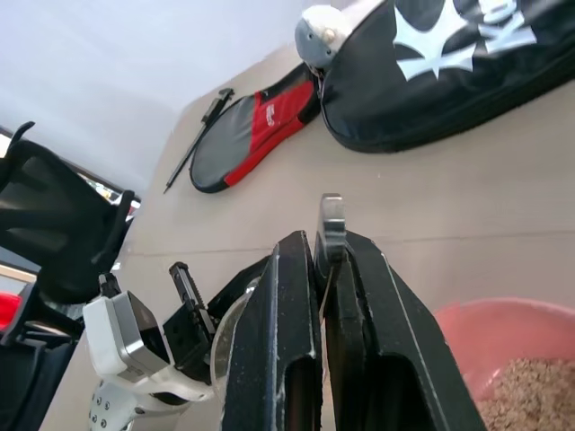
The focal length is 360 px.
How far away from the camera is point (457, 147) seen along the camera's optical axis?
29.8 cm

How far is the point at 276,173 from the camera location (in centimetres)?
46.9

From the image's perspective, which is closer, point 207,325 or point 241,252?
point 207,325

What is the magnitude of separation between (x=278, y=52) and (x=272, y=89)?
148mm

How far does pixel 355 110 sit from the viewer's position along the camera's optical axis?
372 millimetres

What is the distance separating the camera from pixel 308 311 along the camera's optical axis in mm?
63

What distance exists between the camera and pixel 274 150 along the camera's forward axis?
0.50 meters

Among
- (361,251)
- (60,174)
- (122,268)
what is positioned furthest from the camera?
(60,174)

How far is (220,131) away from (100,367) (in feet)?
1.59

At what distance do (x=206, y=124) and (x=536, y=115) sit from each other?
1.857 feet

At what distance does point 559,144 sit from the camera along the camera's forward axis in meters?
0.24

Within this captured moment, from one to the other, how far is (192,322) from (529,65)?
0.988 feet

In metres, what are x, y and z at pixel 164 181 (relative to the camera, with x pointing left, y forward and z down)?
(0.249, 0.745, -0.069)

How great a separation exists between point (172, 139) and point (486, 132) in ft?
2.32

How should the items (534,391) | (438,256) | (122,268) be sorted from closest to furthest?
(534,391)
(438,256)
(122,268)

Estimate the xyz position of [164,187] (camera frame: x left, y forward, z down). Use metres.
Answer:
(0.244, 0.730, -0.056)

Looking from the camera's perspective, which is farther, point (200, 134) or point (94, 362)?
point (200, 134)

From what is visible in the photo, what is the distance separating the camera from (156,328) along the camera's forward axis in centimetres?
22.5

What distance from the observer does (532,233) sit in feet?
0.75

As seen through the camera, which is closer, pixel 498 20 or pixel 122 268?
pixel 498 20

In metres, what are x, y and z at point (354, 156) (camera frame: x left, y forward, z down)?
(-0.077, 0.381, -0.062)

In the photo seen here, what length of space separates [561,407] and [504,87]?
216 mm

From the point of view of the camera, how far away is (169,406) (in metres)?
0.24
